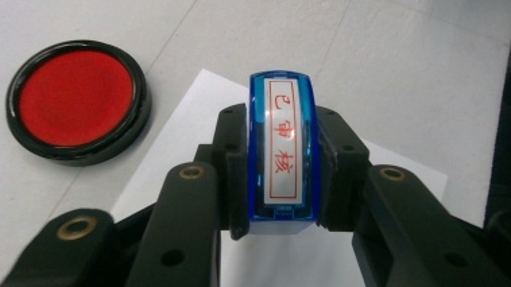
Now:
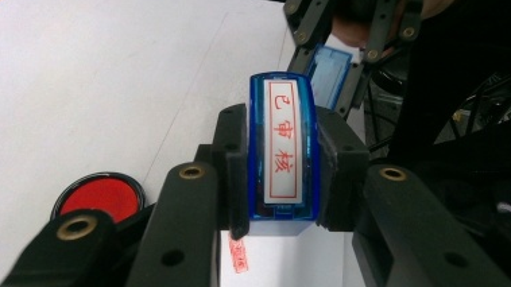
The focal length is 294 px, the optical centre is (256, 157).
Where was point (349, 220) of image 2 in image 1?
on the gripper
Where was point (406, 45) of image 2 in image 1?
moved
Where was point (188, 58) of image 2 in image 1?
out of view
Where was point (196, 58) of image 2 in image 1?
out of view
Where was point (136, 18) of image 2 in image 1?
out of view
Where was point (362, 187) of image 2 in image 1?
on the gripper
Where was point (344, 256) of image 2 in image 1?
hidden
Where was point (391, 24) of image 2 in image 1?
out of view
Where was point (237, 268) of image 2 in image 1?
hidden
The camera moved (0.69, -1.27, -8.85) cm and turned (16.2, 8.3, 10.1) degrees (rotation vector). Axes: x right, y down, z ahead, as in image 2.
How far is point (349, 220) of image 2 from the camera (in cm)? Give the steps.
Match in image 1: it moves with the camera, so can't triangulate
Depth by eye: about 9.0 cm
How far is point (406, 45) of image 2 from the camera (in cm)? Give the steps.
Match in image 1: it moved, so can't triangulate
Depth by eye: about 16.7 cm
